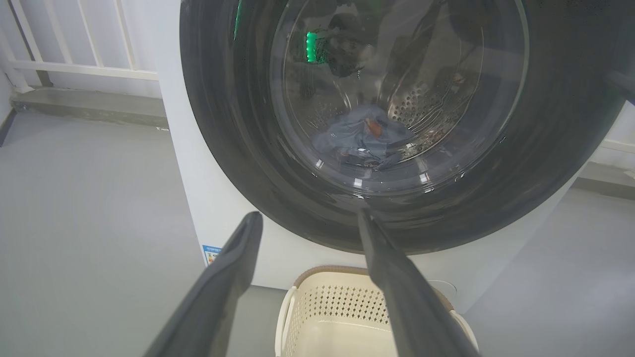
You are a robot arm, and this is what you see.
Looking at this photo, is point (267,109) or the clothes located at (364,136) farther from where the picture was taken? The clothes located at (364,136)
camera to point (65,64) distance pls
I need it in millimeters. 1043 mm
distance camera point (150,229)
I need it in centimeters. 69.4 cm
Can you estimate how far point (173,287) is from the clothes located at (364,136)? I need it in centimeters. 54.3 cm
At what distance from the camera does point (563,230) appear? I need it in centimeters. 89.1 cm
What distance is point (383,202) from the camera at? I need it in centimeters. 37.8 cm
